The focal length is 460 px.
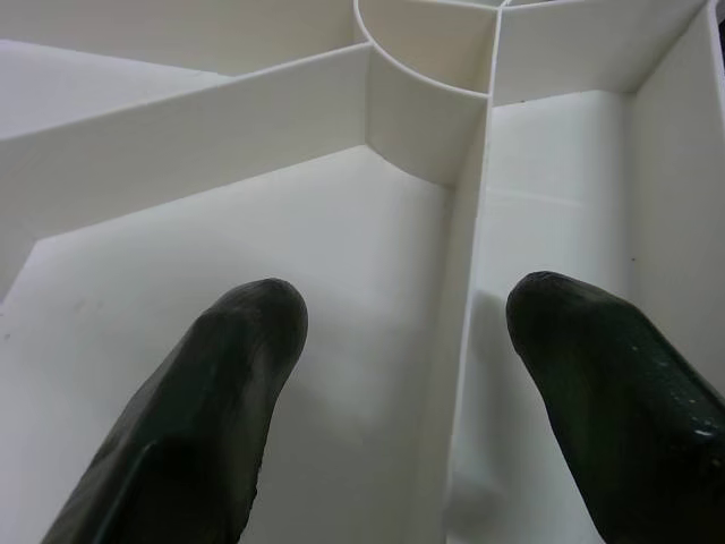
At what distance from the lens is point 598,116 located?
0.150 meters

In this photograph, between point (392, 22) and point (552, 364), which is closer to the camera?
point (552, 364)

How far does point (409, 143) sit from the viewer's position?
0.136 m

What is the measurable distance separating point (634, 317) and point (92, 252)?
14.4 cm

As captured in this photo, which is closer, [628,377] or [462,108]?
[628,377]

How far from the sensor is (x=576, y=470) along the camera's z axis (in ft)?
0.249

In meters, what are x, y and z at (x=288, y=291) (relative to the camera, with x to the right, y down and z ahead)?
(-0.017, 0.005, 0.097)

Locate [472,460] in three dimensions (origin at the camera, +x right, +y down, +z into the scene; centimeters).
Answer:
(2.2, 4.1, 10.0)

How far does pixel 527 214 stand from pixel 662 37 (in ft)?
0.203

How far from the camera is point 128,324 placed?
131mm

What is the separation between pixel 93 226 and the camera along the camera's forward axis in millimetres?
143

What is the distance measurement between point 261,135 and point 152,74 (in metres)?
0.063

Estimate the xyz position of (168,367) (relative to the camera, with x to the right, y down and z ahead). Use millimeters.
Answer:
(-28, 13, 63)

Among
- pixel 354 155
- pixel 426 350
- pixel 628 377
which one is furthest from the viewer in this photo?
pixel 354 155

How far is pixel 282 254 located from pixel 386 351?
0.143ft

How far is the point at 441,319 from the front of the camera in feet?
0.376

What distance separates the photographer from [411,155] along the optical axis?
14.0cm

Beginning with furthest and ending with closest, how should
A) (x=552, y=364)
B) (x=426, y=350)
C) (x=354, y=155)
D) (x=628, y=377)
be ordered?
(x=354, y=155), (x=426, y=350), (x=552, y=364), (x=628, y=377)

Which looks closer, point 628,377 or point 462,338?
point 628,377

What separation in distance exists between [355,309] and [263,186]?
0.172 feet

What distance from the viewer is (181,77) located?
16.1cm

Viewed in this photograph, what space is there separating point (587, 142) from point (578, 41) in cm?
3.1

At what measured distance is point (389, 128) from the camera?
0.134m
